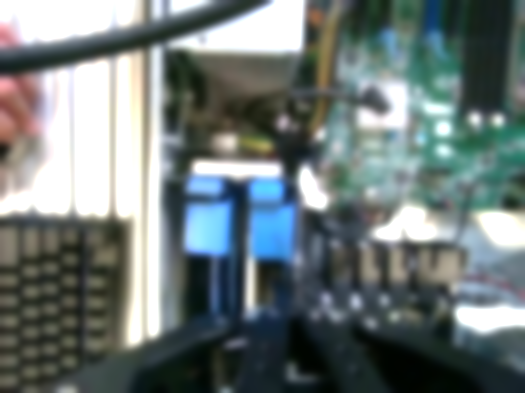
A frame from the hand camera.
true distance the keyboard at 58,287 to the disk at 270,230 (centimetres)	24.0
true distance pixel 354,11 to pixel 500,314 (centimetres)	26.9
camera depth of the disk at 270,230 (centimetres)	16.3
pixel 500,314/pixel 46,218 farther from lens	pixel 46,218
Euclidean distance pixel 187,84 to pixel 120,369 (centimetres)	14.4
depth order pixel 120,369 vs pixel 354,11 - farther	pixel 354,11
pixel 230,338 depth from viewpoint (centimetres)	10.3
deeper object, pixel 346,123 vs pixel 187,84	pixel 346,123
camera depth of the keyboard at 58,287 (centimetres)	29.2
